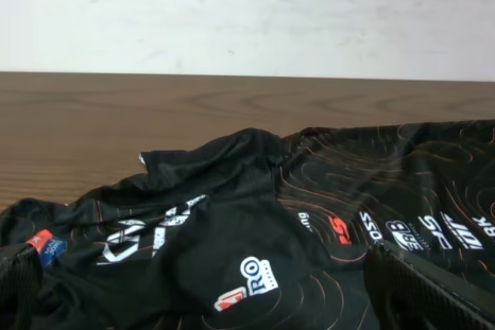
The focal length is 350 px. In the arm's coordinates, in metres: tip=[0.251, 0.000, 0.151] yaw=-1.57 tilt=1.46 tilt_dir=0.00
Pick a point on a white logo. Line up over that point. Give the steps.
White logo: pixel (257, 272)
Going straight down, the gripper lands: below the picture
Error right in the picture ~ 0.049 m
Error up in the picture ~ 0.114 m
Picture right, in the arm's axes = (cos(yaw), sin(yaw)) = (cos(-1.57), sin(-1.57)) = (0.001, -1.000)
Picture up, in the arm's axes = (-sin(yaw), cos(yaw)) = (1.000, 0.001)
Move = error right * picture right + error up * picture up = 0.049 * (0.001, -1.000) + 0.114 * (1.000, 0.001) = (0.114, -0.049) m
Goal = tip + move = (0.251, 0.000) + (0.114, -0.049) = (0.365, -0.049) m
Length of the move = sqrt(0.114**2 + (-0.049)**2) = 0.124 m
Already lined up (within 0.02 m)? 0.124 >= 0.02, so no
